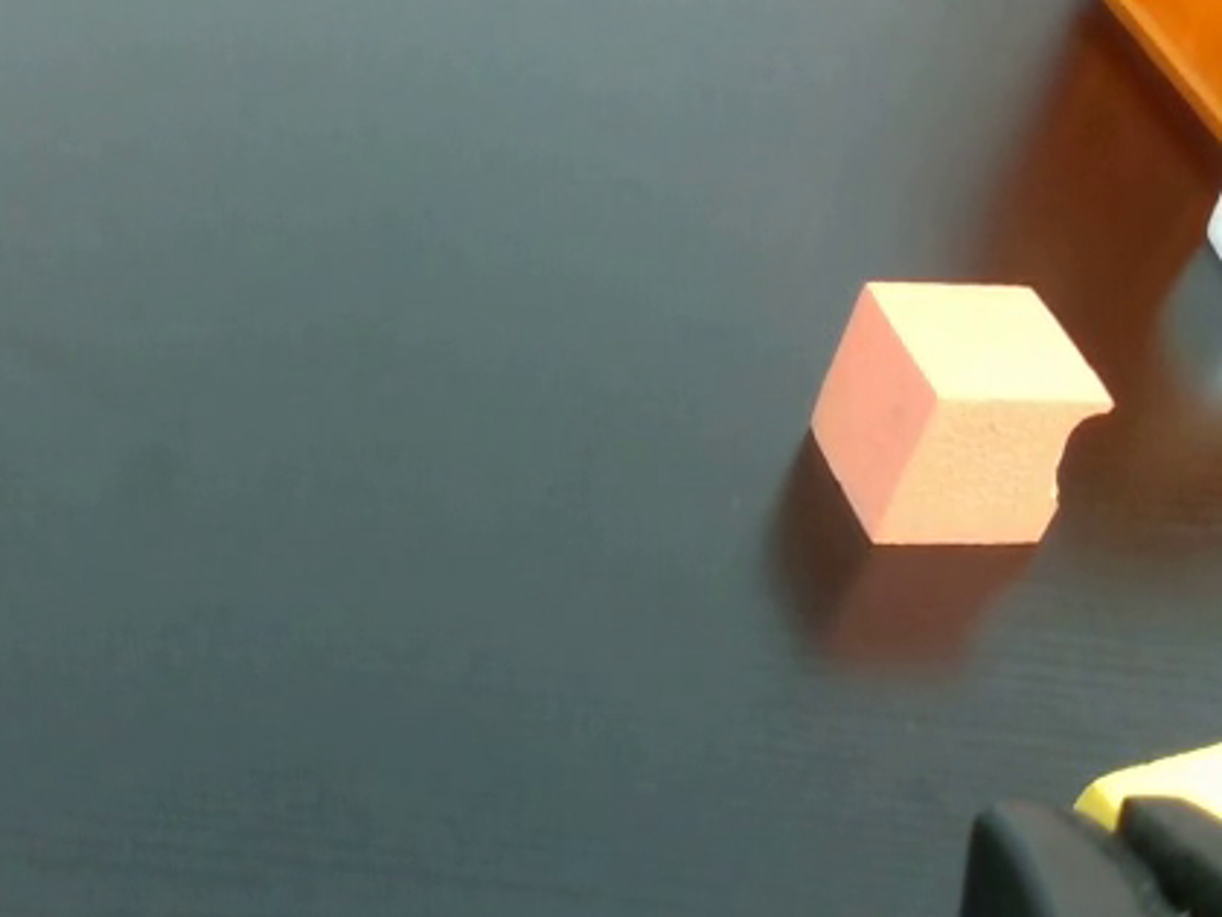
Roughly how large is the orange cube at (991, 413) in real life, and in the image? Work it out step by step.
Physical size ≈ 5.6 cm
Opposite edges: (816, 413), (1104, 413)
Size in pixels = 1104 - 816 = 288 px
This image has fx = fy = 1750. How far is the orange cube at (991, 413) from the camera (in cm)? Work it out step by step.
Distance from the camera = focal length × physical size / size in pixels = 1750 × 5.6 / 288 = 34.0 cm
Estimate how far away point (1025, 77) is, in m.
0.526
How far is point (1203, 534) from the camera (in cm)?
36.8
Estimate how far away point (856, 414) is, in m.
0.354
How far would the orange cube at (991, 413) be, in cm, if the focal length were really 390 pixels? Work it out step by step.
Distance from the camera = focal length × physical size / size in pixels = 390 × 5.6 / 288 = 7.6 cm
